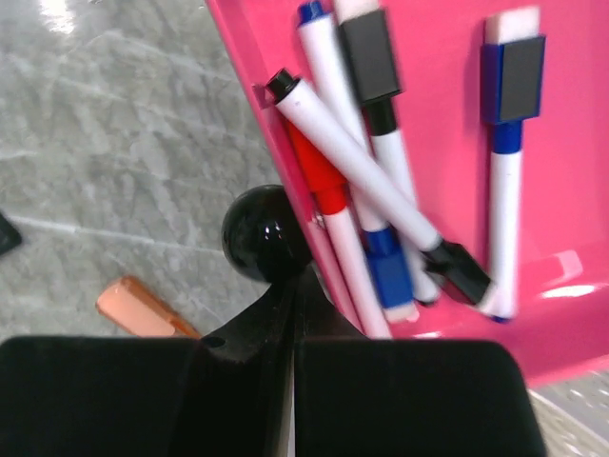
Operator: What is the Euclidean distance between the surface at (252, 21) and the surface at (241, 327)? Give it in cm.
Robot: 8.1 centimeters
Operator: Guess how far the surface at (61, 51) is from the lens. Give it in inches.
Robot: 7.2 inches
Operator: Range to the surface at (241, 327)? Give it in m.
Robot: 0.083 meters
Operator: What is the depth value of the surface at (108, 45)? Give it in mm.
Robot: 186 millimeters
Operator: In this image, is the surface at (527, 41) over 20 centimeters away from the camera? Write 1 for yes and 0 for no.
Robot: 0
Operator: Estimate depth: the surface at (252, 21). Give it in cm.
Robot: 10.1 centimeters
